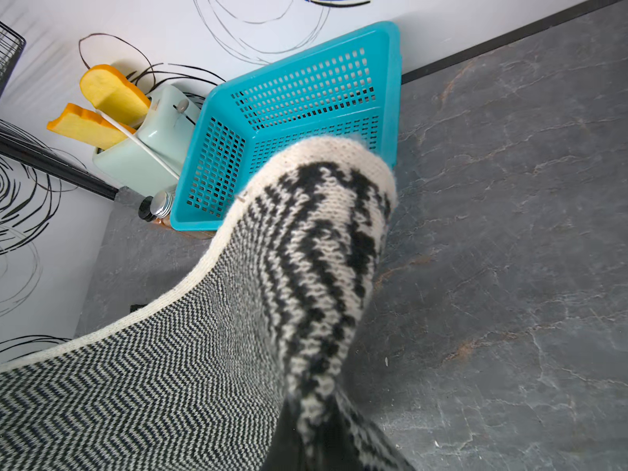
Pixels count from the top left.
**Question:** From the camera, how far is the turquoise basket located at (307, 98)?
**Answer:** ~17.9 in.

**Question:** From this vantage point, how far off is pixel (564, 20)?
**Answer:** ~13.6 in.

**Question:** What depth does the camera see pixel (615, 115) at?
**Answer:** ~11.3 in.

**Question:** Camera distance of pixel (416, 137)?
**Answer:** ~15.1 in.

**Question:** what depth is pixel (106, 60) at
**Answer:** ~18.3 in.

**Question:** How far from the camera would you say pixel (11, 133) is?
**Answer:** ~24.7 in.

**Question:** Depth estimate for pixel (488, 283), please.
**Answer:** ~11.6 in.

